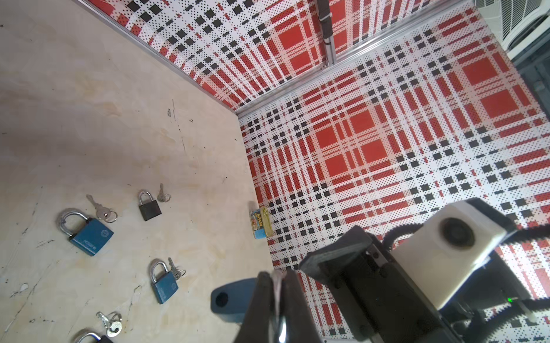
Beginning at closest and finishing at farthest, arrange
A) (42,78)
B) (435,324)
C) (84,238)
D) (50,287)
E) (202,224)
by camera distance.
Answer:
1. (435,324)
2. (50,287)
3. (84,238)
4. (42,78)
5. (202,224)

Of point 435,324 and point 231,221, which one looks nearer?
point 435,324

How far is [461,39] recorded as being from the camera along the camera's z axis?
2.155 feet

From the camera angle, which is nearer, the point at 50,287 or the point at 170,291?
the point at 50,287

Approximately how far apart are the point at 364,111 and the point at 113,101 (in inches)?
29.57

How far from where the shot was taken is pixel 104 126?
35.4cm

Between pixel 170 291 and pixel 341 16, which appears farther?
pixel 341 16

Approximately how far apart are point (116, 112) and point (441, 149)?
0.889m

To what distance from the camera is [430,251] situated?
15.6 cm

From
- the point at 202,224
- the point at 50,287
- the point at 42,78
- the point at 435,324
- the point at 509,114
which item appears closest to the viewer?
the point at 435,324

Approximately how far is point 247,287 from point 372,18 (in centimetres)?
83.6

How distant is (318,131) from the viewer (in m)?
0.808

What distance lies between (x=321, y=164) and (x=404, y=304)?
0.647 metres

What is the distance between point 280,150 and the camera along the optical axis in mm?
863

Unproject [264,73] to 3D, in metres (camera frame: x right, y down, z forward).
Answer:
(-0.040, -0.359, 0.773)

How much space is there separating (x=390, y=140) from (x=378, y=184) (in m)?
0.155

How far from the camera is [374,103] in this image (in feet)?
2.424

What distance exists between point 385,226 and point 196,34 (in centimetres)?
82.6

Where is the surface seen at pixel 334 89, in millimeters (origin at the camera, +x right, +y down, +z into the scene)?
(244, -313, 801)

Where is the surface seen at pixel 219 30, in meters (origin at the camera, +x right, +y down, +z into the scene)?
(-0.162, -0.383, 0.575)

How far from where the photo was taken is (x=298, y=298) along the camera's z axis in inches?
2.94

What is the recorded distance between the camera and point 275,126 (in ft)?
2.907

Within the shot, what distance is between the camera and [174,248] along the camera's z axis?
0.404m
